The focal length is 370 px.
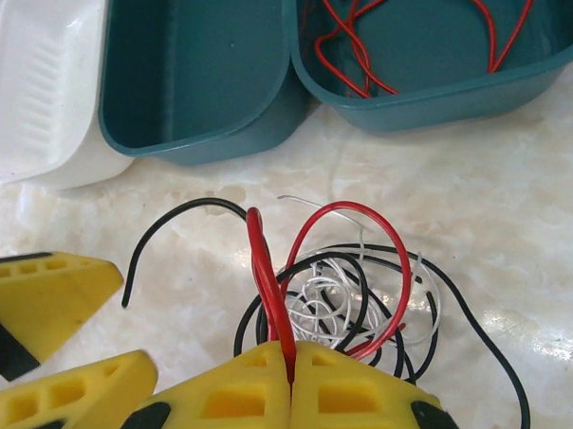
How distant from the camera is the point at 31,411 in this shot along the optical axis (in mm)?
112

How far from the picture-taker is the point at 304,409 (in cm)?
6.1

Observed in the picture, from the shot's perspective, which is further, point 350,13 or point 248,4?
point 248,4

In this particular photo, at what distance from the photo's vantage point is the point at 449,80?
249 millimetres

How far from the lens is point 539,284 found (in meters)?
0.209

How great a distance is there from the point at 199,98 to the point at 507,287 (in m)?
0.280

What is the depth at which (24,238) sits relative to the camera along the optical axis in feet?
1.313

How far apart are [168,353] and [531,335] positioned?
0.833 feet

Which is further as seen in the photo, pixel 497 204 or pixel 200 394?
pixel 497 204

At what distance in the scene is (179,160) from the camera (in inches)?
11.27

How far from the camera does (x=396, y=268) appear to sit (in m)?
0.238

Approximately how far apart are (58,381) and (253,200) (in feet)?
0.641

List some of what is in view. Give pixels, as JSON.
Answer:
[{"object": "red cable", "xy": [266, 265]}]

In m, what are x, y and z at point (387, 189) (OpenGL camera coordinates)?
(0.069, 0.017, -0.255)

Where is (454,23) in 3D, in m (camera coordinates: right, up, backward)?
(0.115, 0.131, -0.256)

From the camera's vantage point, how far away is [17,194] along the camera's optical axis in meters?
0.421

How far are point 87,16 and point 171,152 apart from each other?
0.288m
